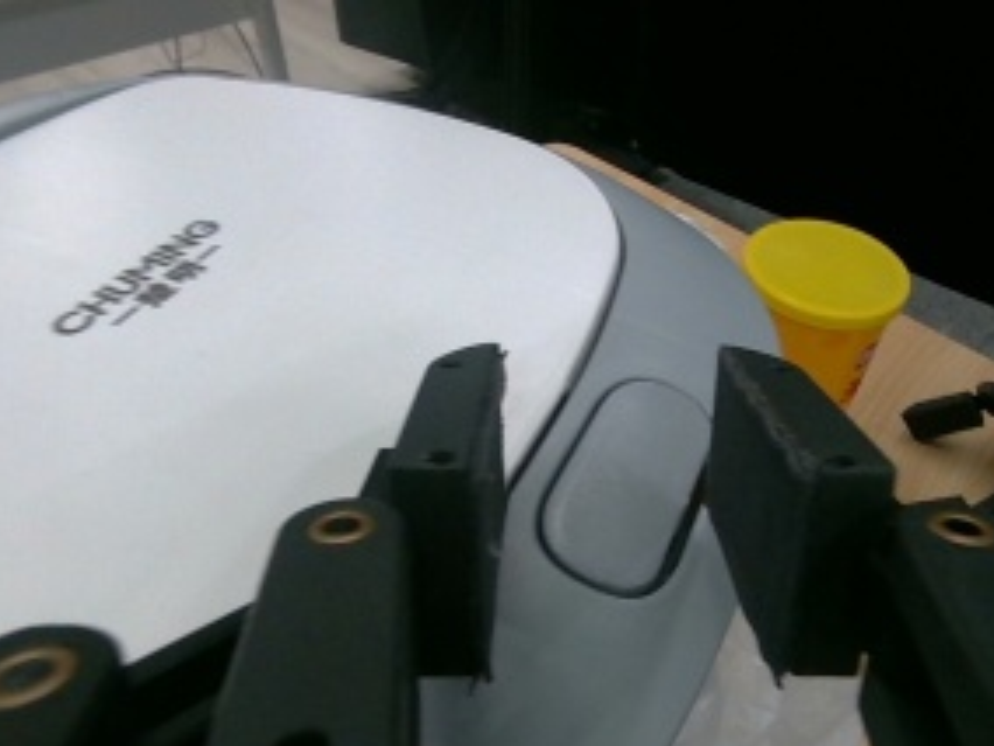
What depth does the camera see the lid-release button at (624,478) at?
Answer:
11.8 centimeters
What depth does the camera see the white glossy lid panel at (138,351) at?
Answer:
12.8 centimeters
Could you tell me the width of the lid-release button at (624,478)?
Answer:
2.0 centimeters
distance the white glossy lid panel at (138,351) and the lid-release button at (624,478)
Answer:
8.5 centimeters
